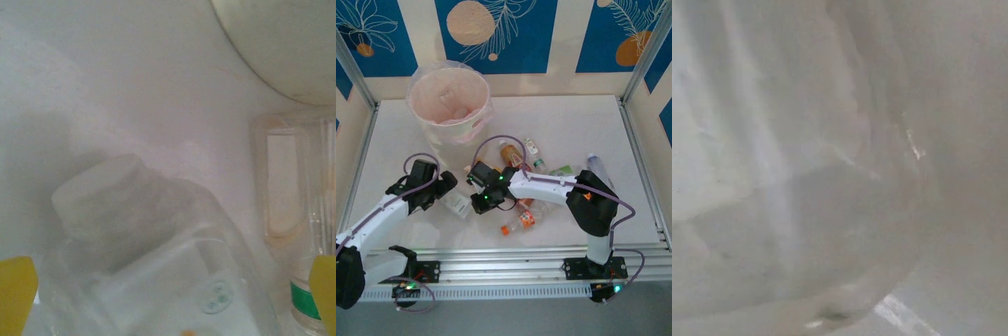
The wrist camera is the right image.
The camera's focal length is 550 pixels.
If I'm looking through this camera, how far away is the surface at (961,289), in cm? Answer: About 13.0 cm.
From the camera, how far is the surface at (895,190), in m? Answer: About 0.130 m.
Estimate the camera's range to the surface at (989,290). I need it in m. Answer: About 0.128 m.
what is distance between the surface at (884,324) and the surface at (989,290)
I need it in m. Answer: About 0.028 m.
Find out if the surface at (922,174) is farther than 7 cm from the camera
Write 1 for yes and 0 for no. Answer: 1
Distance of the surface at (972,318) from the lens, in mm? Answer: About 130 mm.
